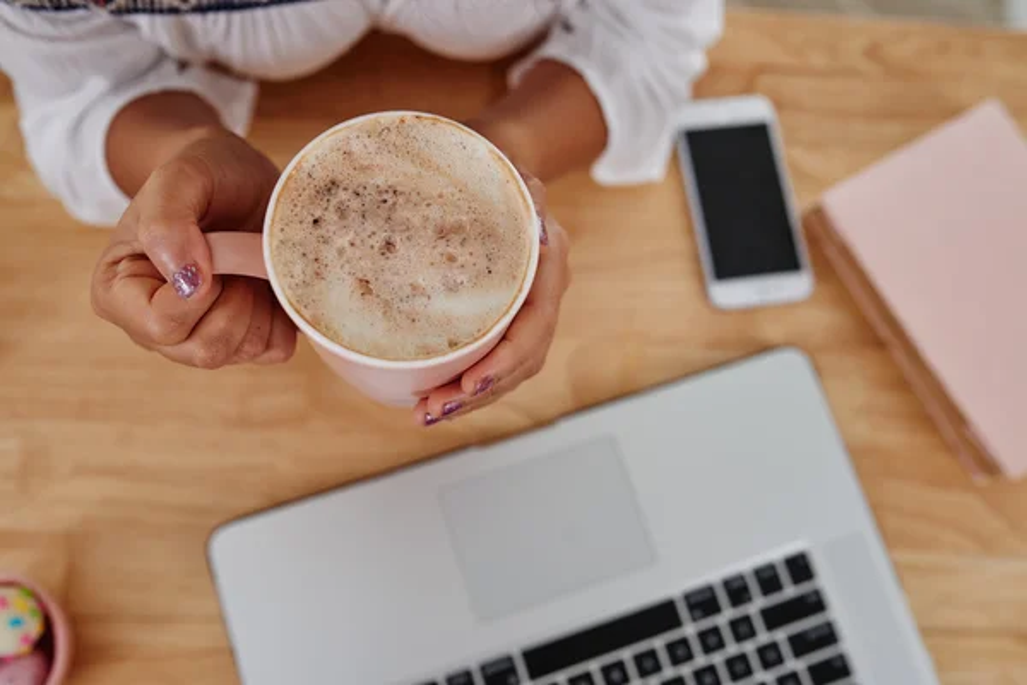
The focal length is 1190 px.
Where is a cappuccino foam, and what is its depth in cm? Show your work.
Position in the image: (401, 238)
Edge pixels: (271, 235), (528, 242)
Size in pixels = sqrt((528 - 271)^2 + (242 - 235)^2) = 257 px
Real size: about 10.2 cm
Distance = focal length * real size / size in pixels = 1190 * 10.2 / 257 = 47.2 cm
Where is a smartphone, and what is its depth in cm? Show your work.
Position in the image: (743, 204)
Edge pixels: (718, 100), (765, 305)
Size in pixels = sqrt((765 - 718)^2 + (305 - 100)^2) = 210 px
Real size: about 12.6 cm
Distance = focal length * real size / size in pixels = 1190 * 12.6 / 210 = 71.4 cm
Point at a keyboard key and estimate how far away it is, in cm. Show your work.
Position in the image: (601, 639)
Edge pixels: (526, 665), (678, 613)
Size in pixels = sqrt((678 - 526)^2 + (665 - 613)^2) = 161 px
Real size: about 8.7 cm
Distance = focal length * real size / size in pixels = 1190 * 8.7 / 161 = 64.3 cm
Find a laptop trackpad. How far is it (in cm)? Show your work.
Position in the image: (546, 528)
Edge pixels: (457, 557), (635, 499)
Size in pixels = sqrt((635 - 457)^2 + (557 - 499)^2) = 187 px
Real size: about 10.3 cm
Distance = focal length * real size / size in pixels = 1190 * 10.3 / 187 = 65.5 cm
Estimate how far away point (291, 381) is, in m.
0.670
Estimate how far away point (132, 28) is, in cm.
63.1
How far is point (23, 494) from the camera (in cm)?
64.5
